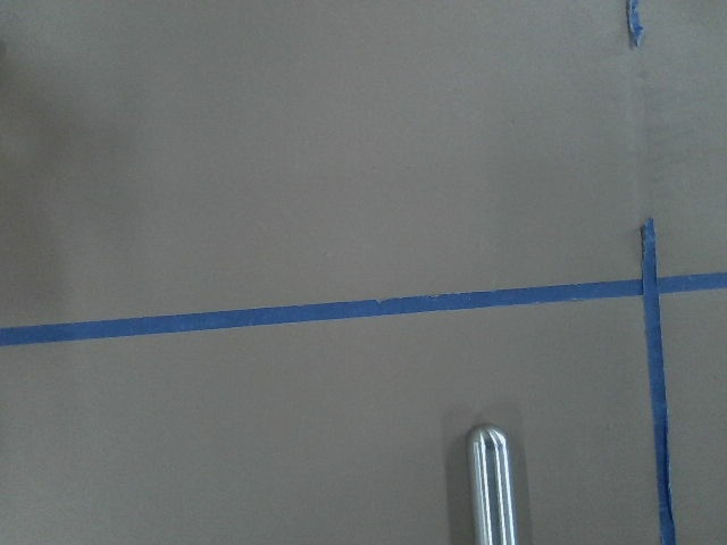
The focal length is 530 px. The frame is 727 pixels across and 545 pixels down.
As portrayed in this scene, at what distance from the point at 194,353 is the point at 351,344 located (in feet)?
0.295

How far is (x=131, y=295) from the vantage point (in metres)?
0.301

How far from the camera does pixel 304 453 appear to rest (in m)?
0.307

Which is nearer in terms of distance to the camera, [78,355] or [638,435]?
[78,355]

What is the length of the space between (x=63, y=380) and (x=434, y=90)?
0.272m

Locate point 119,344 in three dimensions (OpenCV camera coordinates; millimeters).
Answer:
(-139, 39, 300)

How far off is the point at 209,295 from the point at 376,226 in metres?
0.105

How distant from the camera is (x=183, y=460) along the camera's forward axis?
0.302 metres

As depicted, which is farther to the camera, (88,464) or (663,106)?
(663,106)

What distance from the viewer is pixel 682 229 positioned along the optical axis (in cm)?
32.4

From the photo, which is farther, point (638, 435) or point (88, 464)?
point (638, 435)

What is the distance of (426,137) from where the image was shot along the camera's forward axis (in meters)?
0.313

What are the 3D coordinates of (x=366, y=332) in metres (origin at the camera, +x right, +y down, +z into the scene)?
(0.001, 0.033, 0.310)

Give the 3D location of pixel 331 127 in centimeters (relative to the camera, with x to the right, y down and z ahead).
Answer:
(-1.9, -8.7, 30.9)

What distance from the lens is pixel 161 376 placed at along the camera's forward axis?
302 mm

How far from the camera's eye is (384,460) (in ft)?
1.018

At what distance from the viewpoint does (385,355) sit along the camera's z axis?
0.311m

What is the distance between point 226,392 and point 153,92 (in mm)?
177

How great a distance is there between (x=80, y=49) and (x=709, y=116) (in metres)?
0.377

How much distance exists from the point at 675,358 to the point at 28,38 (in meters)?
0.424

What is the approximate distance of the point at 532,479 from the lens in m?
0.317
